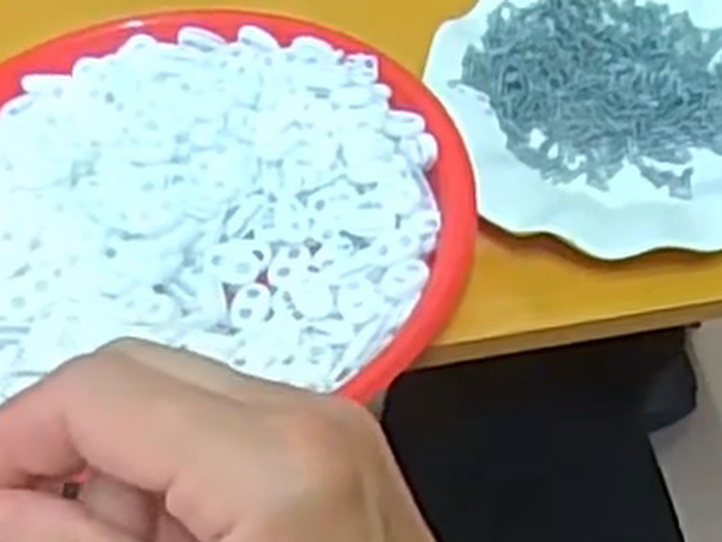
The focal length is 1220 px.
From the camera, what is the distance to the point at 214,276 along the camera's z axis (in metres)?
0.496

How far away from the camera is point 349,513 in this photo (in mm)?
231

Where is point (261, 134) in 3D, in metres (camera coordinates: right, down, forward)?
(-0.040, -0.058, 0.523)

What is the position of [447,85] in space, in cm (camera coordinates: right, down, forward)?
(3.9, -8.4, 55.2)

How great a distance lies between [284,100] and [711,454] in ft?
1.991

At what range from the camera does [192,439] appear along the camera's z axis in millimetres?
232

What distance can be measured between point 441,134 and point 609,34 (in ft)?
0.371

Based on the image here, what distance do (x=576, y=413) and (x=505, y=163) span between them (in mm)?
114

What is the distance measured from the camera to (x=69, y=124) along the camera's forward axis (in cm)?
52.6

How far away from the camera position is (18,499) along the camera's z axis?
9.72 inches

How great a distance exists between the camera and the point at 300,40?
562 millimetres

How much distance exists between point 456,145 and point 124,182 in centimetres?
13.5

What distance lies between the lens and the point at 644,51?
22.35 inches

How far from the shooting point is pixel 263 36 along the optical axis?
563 millimetres

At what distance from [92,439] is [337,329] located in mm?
244

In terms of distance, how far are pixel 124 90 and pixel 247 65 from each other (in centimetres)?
5.2

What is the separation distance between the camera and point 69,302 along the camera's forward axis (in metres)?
0.480

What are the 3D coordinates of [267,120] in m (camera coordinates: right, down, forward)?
(-0.038, -0.064, 0.525)
